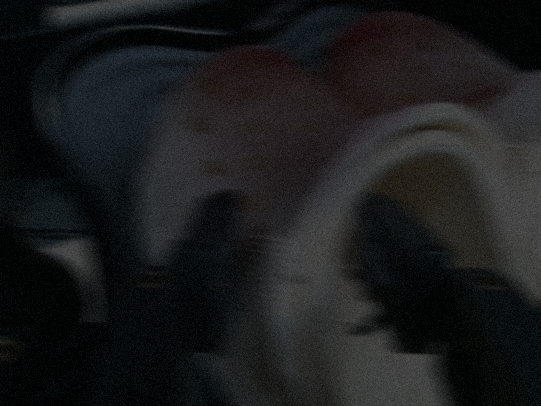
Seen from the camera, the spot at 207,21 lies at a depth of 260 mm.
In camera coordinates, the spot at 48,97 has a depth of 216 mm.
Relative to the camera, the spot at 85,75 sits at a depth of 231 mm.
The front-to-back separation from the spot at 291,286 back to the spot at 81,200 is 111 mm.
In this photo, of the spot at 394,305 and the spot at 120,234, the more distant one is the spot at 120,234.
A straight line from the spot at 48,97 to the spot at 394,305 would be 228 mm long.
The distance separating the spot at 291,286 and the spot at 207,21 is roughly 237 mm.
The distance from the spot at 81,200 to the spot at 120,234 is 30 mm.
